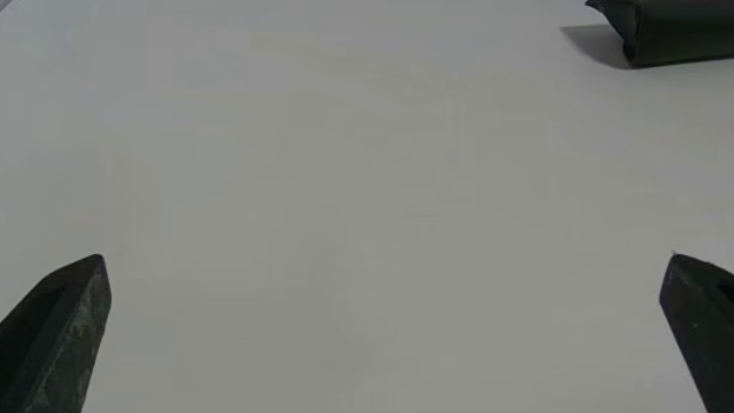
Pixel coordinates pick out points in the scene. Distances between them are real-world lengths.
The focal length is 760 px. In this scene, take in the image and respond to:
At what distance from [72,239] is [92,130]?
0.100 meters

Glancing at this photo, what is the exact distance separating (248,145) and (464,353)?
0.569 ft

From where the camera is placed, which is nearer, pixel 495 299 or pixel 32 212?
pixel 495 299

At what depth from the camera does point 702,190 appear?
383 mm

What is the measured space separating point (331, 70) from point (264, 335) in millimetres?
243

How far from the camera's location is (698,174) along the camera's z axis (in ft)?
1.294

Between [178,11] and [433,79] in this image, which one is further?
[178,11]

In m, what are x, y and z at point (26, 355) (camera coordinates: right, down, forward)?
(-0.043, 0.019, 0.092)

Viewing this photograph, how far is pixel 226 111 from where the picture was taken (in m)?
0.418

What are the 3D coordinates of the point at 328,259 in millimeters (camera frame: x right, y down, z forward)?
(-16, 22, 311)

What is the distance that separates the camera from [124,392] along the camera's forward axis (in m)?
0.241

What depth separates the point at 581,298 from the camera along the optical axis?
30.2 centimetres

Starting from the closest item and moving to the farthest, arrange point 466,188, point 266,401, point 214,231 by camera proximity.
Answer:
point 266,401 → point 214,231 → point 466,188

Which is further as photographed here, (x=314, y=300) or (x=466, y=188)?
(x=466, y=188)

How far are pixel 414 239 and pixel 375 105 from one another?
5.20 inches

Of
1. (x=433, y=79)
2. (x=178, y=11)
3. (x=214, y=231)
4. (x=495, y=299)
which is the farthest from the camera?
(x=178, y=11)

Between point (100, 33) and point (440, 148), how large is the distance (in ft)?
0.824

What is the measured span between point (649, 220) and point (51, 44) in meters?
0.373

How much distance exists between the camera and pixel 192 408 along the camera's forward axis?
238mm

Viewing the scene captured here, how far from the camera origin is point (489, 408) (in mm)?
248

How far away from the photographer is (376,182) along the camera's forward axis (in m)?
0.365

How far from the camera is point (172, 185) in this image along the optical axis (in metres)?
0.351

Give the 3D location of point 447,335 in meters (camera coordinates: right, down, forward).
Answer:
(0.029, 0.048, 0.277)
